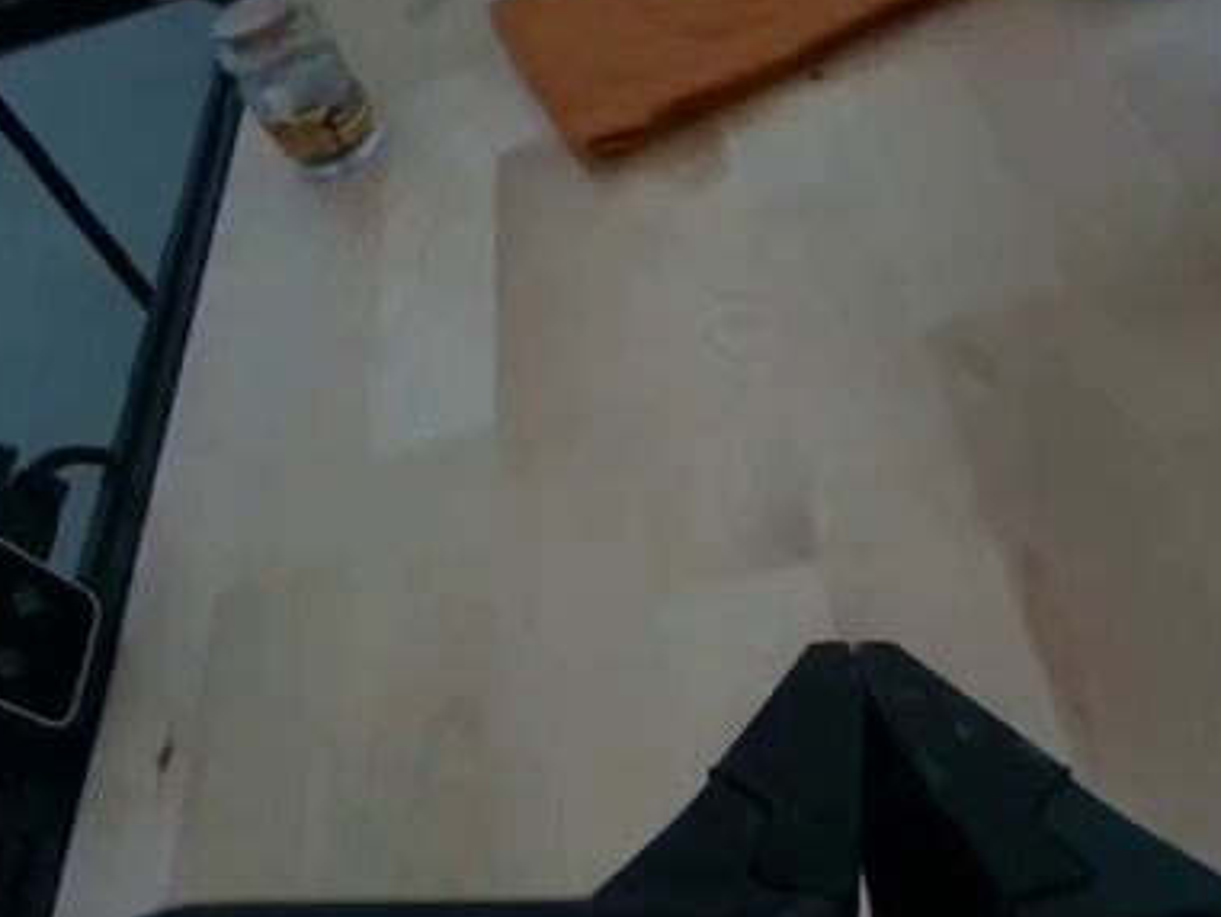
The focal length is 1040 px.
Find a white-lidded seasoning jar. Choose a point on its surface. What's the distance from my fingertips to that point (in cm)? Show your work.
Where the fingertips would meet: at (857, 686), depth ≈ 10.9 cm
White-lidded seasoning jar: at (280, 52), depth ≈ 37.6 cm
Ahead = object depth - fingertip depth = 37.6 - 10.9 = 26.7 cm
Right of the fingertips ≈ -18.4 cm
Down from the fingertips ≈ -18.5 cm
Total distance = sqrt(ahead^2 + right^2 + down^2) = sqrt(26.7^2 + (-18.4)^2 + (-18.5)^2) = 37.3 cm
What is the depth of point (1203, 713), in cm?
22.2
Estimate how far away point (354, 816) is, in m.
0.253
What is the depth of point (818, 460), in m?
0.282
